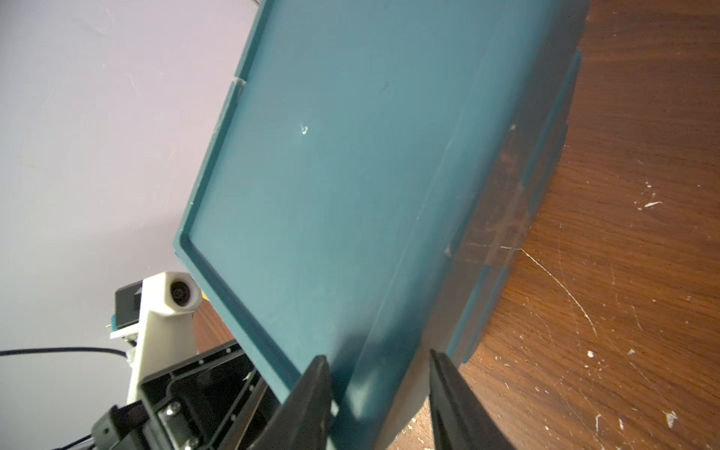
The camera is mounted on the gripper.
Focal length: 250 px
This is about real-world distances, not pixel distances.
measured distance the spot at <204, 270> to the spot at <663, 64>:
424 mm
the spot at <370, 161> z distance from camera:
104 mm
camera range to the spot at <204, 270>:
152 mm
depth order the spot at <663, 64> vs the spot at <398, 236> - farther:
the spot at <663, 64>
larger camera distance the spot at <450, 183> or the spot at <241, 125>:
the spot at <241, 125>
